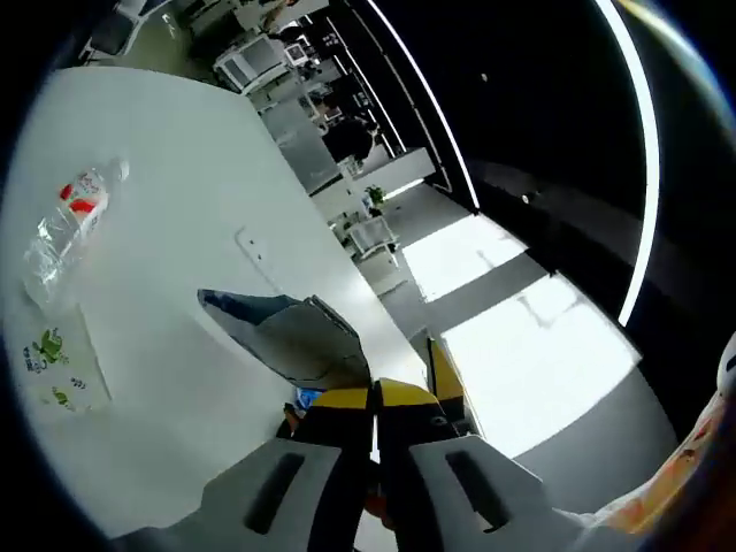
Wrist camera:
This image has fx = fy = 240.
Length of the straight line joining the spot at <523, 277> and the broad white table at <196, 196> in m? Round it. -> Approx. 3.4 metres.
Say which is more distant from the camera: the broad white table at <196, 196> or the spot at <222, 94>. -> The spot at <222, 94>.
Along the viewing direction, how far away is the spot at <423, 221> in m? Round it. -> Approx. 5.1 metres.
